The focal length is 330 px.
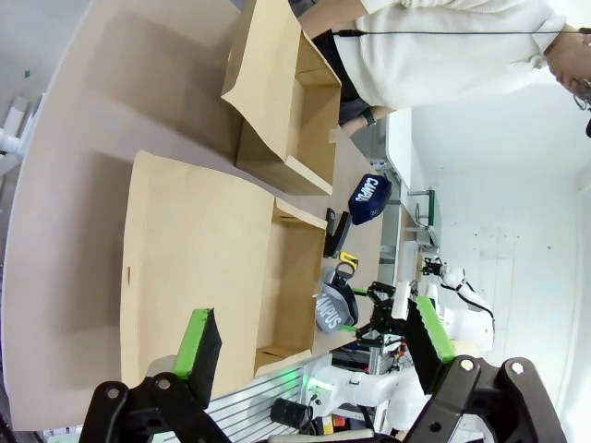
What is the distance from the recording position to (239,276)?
37.5 cm

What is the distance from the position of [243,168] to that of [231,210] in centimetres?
14.9

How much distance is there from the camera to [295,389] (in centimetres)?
97.9

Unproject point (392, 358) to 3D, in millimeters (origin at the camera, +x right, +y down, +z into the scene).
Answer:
(700, 948, 2209)

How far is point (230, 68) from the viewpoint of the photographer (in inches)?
11.57

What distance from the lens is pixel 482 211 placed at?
10.526 ft

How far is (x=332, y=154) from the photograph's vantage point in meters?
0.62

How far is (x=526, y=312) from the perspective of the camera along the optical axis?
2.69 meters

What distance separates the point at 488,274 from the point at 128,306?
3506mm

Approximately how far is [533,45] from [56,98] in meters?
0.92

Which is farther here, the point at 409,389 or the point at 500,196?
the point at 500,196

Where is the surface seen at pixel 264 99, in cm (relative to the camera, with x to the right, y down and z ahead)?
(-3.6, -14.8, 37.0)

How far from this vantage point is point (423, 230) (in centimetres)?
228.9

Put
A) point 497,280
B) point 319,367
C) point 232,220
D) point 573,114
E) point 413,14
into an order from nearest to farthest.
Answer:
point 232,220, point 413,14, point 319,367, point 573,114, point 497,280

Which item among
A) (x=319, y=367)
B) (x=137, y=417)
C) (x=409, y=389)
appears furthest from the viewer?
(x=319, y=367)

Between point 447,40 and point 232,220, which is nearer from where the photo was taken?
point 232,220

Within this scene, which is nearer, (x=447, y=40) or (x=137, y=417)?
(x=137, y=417)

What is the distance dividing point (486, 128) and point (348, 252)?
256.4 cm

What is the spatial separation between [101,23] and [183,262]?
274 mm

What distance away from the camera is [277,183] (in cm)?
55.9

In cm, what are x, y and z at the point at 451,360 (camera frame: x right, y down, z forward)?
(5.1, 4.4, 9.5)

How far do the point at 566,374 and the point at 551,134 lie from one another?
230.7 centimetres

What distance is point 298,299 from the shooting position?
601 millimetres
